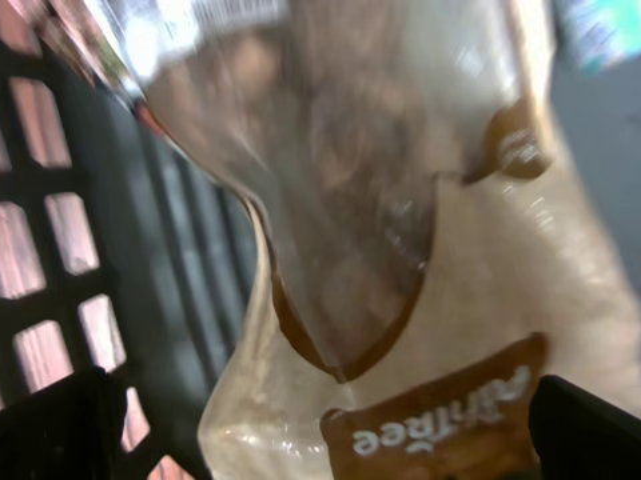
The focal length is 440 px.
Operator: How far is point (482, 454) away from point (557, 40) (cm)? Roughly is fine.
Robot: 13 cm
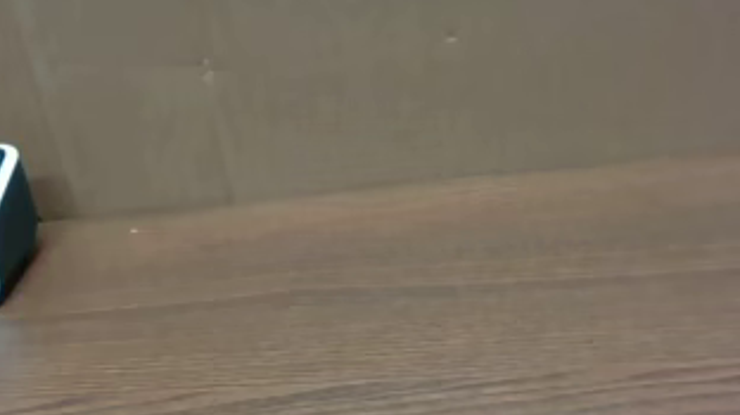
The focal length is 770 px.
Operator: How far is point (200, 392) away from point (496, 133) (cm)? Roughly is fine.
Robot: 32 cm
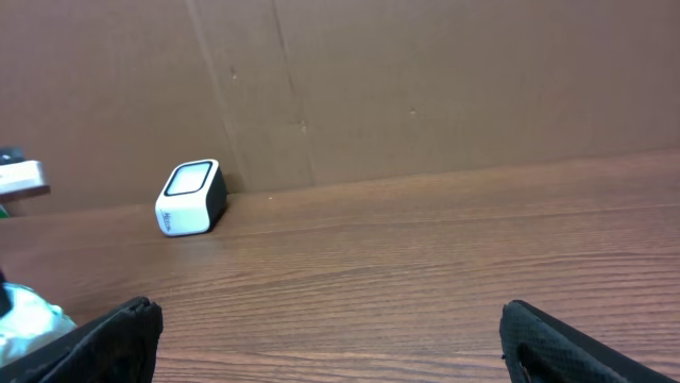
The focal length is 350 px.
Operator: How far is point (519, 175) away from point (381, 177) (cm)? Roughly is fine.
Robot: 23 cm
